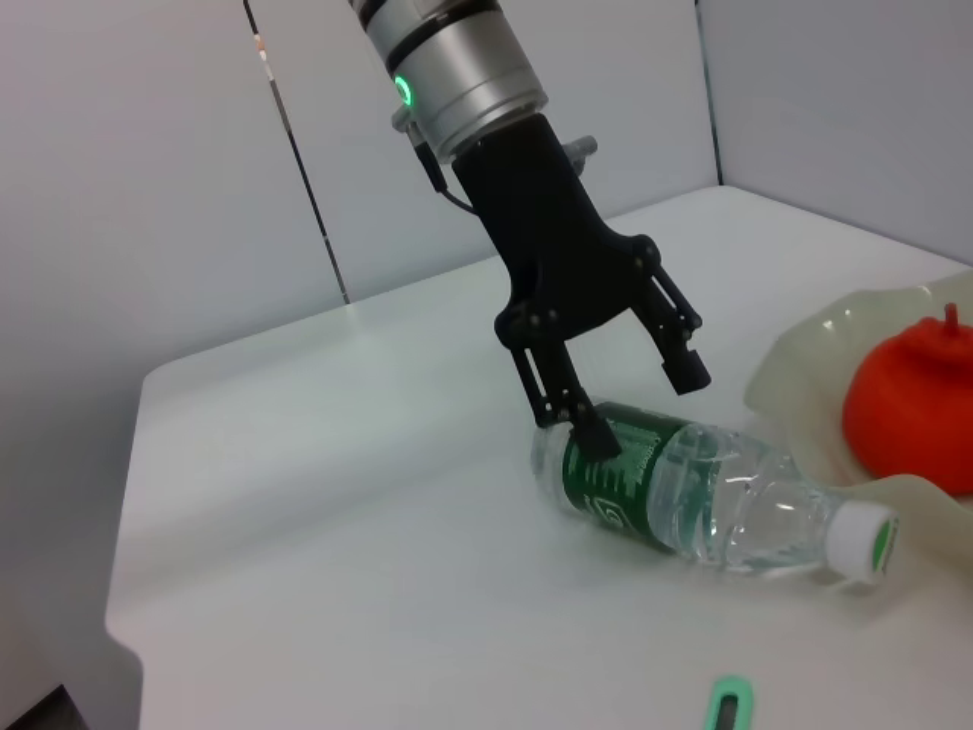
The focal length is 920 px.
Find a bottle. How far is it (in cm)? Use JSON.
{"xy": [710, 495], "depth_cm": 40.1}
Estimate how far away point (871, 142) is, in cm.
70.0
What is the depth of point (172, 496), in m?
0.614
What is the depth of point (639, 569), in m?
0.439
